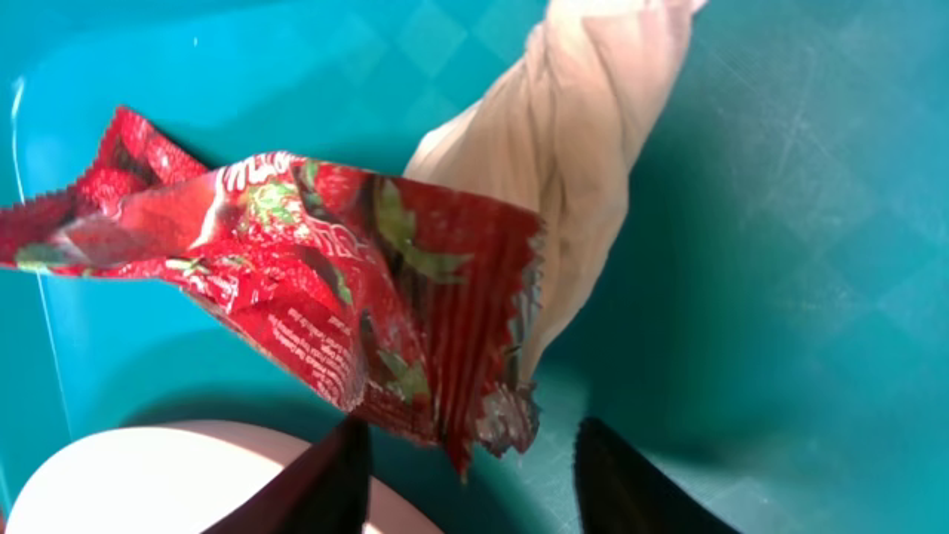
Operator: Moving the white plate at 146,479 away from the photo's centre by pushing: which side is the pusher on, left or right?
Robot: right
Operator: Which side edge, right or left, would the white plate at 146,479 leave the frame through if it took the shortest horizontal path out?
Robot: left
